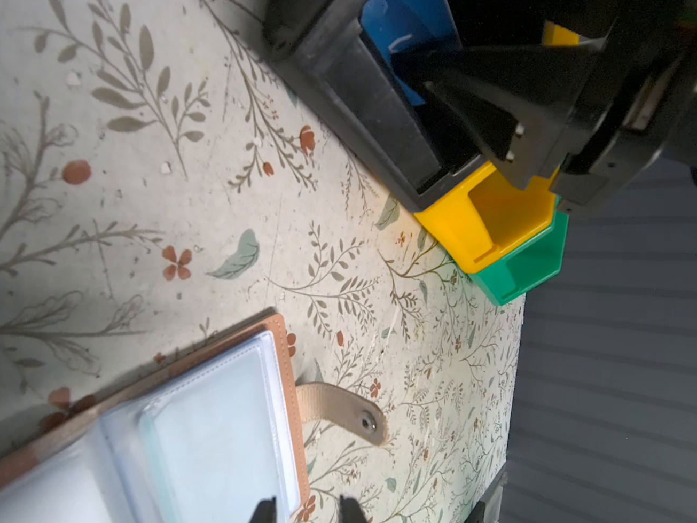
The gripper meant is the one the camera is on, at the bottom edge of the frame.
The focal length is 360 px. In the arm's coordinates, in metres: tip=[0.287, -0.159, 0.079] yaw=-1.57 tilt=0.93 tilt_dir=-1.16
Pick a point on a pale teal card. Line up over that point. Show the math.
Pale teal card: at (219, 438)
Going straight down, the gripper lands at: (192, 452)
Gap right in the picture ≈ 0.012 m
Gap up in the picture ≈ 0.000 m
Picture right, in the arm's axes = (cos(yaw), sin(yaw)) = (cos(-1.57), sin(-1.57)) = (0.001, -1.000)
Picture up, in the arm's axes = (-sin(yaw), cos(yaw)) = (1.000, 0.001)
Move = gap right · picture right + gap up · picture up = 0.012 · (0.001, -1.000) + 0.000 · (1.000, 0.001) = (0.000, -0.012) m
New position = tip + move = (0.287, -0.159) + (0.000, -0.012) = (0.287, -0.171) m
Distance to move = √(0.000² + (-0.012)²) = 0.012 m
Lined up before moving (within 0.02 m)? 0.012 < 0.02, so yes
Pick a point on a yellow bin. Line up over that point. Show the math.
Yellow bin: at (458, 227)
Going straight down, the gripper lands at: (192, 452)
Gap right in the picture ≈ 0.192 m
Gap up in the picture ≈ 0.082 m
Picture right, in the arm's axes = (cos(yaw), sin(yaw)) = (cos(-1.57), sin(-1.57)) = (0.001, -1.000)
Picture up, in the arm's axes = (-sin(yaw), cos(yaw)) = (1.000, 0.001)
Move = gap right · picture right + gap up · picture up = 0.192 · (0.001, -1.000) + 0.082 · (1.000, 0.001) = (0.082, -0.192) m
New position = tip + move = (0.287, -0.159) + (0.082, -0.192) = (0.369, -0.351) m
Distance to move = √(0.082² + (-0.192)²) = 0.209 m
Lined up before moving (within 0.02 m)? 0.209 ≥ 0.02, so no
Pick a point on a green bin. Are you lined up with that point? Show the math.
Green bin: at (525, 265)
Going straight down, the gripper lands at: (192, 452)
Gap right in the picture ≈ 0.377 m
Gap up in the picture ≈ 0.056 m
Picture right, in the arm's axes = (cos(yaw), sin(yaw)) = (cos(-1.57), sin(-1.57)) = (0.001, -1.000)
Picture up, in the arm's axes = (-sin(yaw), cos(yaw)) = (1.000, 0.001)
Move = gap right · picture right + gap up · picture up = 0.377 · (0.001, -1.000) + 0.056 · (1.000, 0.001) = (0.056, -0.377) m
New position = tip + move = (0.287, -0.159) + (0.056, -0.377) = (0.343, -0.536) m
Distance to move = √(0.056² + (-0.377)²) = 0.381 m
Lined up (within 0.02 m)? 0.381 ≥ 0.02, so no
